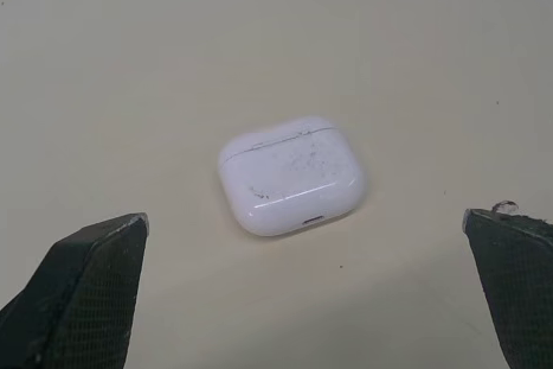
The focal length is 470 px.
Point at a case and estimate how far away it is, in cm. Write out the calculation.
Position in the image: (291, 175)
Opposite edges: (228, 196), (355, 156)
Span in the image = √((355 − 228)² + (196 − 156)²) = 133 px
Real span ≈ 5.2 cm
Distance from the camera = focal length × real span / span in the image = 470 × 5.2 / 133 = 18.4 cm
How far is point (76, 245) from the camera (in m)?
0.075
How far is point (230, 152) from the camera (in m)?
0.184
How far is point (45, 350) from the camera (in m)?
0.058
